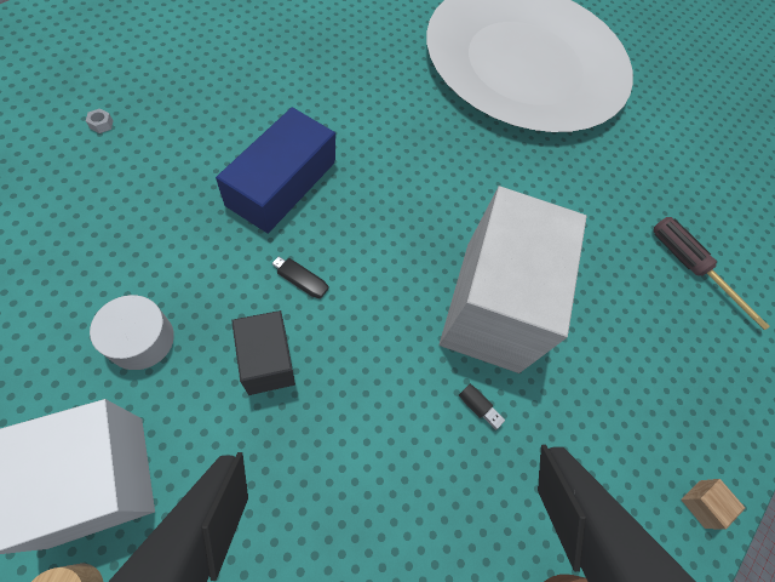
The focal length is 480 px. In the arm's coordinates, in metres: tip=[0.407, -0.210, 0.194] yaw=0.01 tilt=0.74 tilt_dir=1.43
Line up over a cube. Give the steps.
Cube: at (72, 475)
Going straight down, the gripper lands at: (359, 494)
Error right in the image ≈ -0.142 m
Error up in the image ≈ 0.009 m
Image right, in the arm's axes = (cos(yaw), sin(yaw)) = (cos(0.01), sin(0.01)) = (1.000, 0.010)
Image up, in the arm's axes = (-sin(yaw), cos(yaw)) = (-0.010, 1.000)
Move = error right × image right + error up × image up = -0.142 × (1.000, 0.010) + 0.009 × (-0.010, 1.000) = (-0.142, 0.008) m
New position = tip + move = (0.407, -0.210) + (-0.142, 0.008) = (0.265, -0.202) m
Length of the move = √((-0.142)² + 0.008²) = 0.142 m
Lined up already (within 0.02 m)? 0.142 ≥ 0.02, so no
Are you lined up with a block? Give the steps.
Block: at (263, 353)
Going straight down, the gripper lands at: (359, 494)
Error right in the image ≈ -0.059 m
Error up in the image ≈ 0.078 m
Image right, in the arm's axes = (cos(yaw), sin(yaw)) = (cos(0.01), sin(0.01)) = (1.000, 0.010)
Image up, in the arm's axes = (-sin(yaw), cos(yaw)) = (-0.010, 1.000)
Move = error right × image right + error up × image up = -0.059 × (1.000, 0.010) + 0.078 × (-0.010, 1.000) = (-0.060, 0.077) m
New position = tip + move = (0.407, -0.210) + (-0.060, 0.077) = (0.347, -0.133) m
Length of the move = √((-0.060)² + 0.077²) = 0.098 m
Lined up (within 0.02 m)? 0.098 ≥ 0.02, so no
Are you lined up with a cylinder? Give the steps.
Cylinder: at (132, 332)
Going straight down, the gripper lands at: (359, 494)
Error right in the image ≈ -0.141 m
Error up in the image ≈ 0.093 m
Image right, in the arm's axes = (cos(yaw), sin(yaw)) = (cos(0.01), sin(0.01)) = (1.000, 0.010)
Image up, in the arm's axes = (-sin(yaw), cos(yaw)) = (-0.010, 1.000)
Move = error right × image right + error up × image up = -0.141 × (1.000, 0.010) + 0.093 × (-0.010, 1.000) = (-0.142, 0.092) m
New position = tip + move = (0.407, -0.210) + (-0.142, 0.092) = (0.265, -0.118) m
Length of the move = √((-0.142)² + 0.092²) = 0.169 m
Lined up (within 0.02 m)? 0.169 ≥ 0.02, so no
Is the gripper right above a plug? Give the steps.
Plug: at (481, 406)
Going straight down, the gripper lands at: (359, 494)
Error right in the image ≈ 0.080 m
Error up in the image ≈ 0.051 m
Image right, in the arm's axes = (cos(yaw), sin(yaw)) = (cos(0.01), sin(0.01)) = (1.000, 0.010)
Image up, in the arm's axes = (-sin(yaw), cos(yaw)) = (-0.010, 1.000)
Move = error right × image right + error up × image up = 0.080 × (1.000, 0.010) + 0.051 × (-0.010, 1.000) = (0.079, 0.052) m
New position = tip + move = (0.407, -0.210) + (0.079, 0.052) = (0.486, -0.158) m
Length of the move = √(0.079² + 0.052²) = 0.095 m
Lined up (within 0.02 m)? 0.095 ≥ 0.02, so no
